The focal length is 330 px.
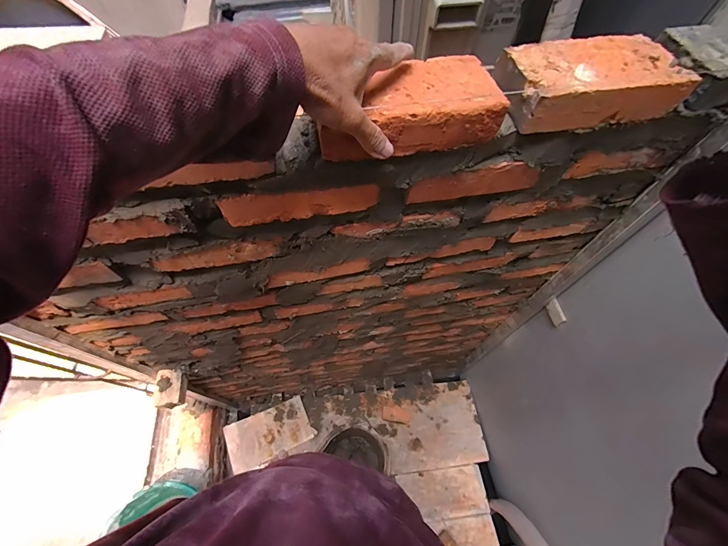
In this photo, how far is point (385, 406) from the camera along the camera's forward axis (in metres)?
1.33

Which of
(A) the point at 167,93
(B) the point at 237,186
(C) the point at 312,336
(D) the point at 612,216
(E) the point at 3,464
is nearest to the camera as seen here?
(A) the point at 167,93

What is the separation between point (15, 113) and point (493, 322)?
1034 millimetres

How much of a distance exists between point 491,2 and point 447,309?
60.2 cm

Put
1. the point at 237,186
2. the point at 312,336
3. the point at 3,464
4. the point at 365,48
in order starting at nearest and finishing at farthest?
the point at 365,48 < the point at 237,186 < the point at 312,336 < the point at 3,464

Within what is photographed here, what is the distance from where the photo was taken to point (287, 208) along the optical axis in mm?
393

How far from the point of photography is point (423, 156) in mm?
367

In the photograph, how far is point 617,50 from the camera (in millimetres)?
378

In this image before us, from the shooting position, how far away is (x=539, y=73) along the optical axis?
349 millimetres

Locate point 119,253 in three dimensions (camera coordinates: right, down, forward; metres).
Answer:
(-0.301, -0.024, 0.407)

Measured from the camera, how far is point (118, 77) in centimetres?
17.7

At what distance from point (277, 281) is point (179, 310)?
176mm

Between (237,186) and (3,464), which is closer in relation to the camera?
(237,186)

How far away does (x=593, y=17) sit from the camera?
522 mm

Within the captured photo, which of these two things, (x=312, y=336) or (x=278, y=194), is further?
(x=312, y=336)

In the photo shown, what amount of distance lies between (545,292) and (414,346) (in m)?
0.44

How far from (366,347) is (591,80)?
812 millimetres

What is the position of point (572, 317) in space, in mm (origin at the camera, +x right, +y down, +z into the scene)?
(502, 106, 795)

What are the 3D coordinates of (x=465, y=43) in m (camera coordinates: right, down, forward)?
(0.174, -0.392, 0.563)

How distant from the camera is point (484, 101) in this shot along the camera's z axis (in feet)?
1.08

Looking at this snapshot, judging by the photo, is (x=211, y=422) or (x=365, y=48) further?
(x=211, y=422)

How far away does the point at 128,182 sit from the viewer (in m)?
0.21

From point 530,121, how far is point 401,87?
0.14m
